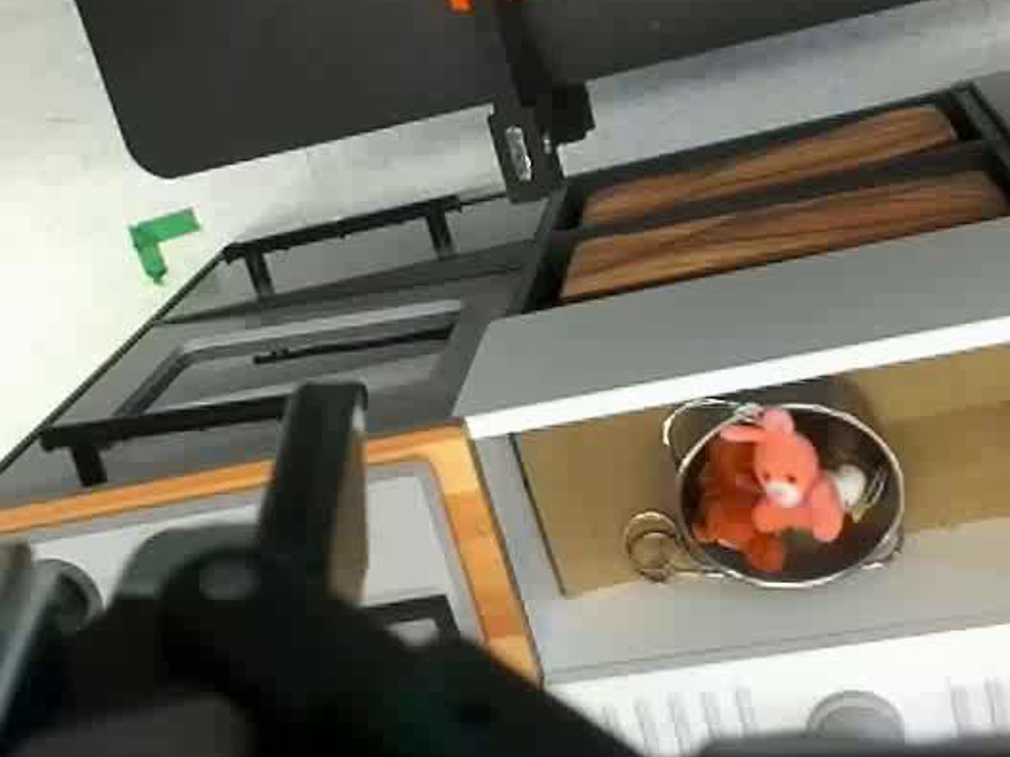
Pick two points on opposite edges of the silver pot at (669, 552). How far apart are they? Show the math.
Real size ≈ 12.5 cm
Edges: (676, 491), (902, 497)
Size in pixels = √((902 − 676)² + (497 − 491)²) = 226 px
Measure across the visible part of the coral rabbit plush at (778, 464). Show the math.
Real size ≈ 6.6 cm
Edges: (761, 416), (802, 527)
Size in pixels = √((802 − 761)² + (527 − 416)²) = 118 px
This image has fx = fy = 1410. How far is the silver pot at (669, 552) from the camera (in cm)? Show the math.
Distance from the camera = focal length × real size ÷ size in pixels = 1410 × 12.5 ÷ 226 = 78.0 cm
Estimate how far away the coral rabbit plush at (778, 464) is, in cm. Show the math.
Distance from the camera = focal length × real size ÷ size in pixels = 1410 × 6.6 ÷ 118 = 78.9 cm
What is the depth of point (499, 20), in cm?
48.9
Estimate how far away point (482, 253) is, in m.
1.12
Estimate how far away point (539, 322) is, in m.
0.88
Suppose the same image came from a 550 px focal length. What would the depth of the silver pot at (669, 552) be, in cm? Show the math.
Distance from the camera = focal length × real size ÷ size in pixels = 550 × 12.5 ÷ 226 = 30.4 cm
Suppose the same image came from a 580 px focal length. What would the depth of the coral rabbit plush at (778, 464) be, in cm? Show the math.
Distance from the camera = focal length × real size ÷ size in pixels = 580 × 6.6 ÷ 118 = 32.4 cm
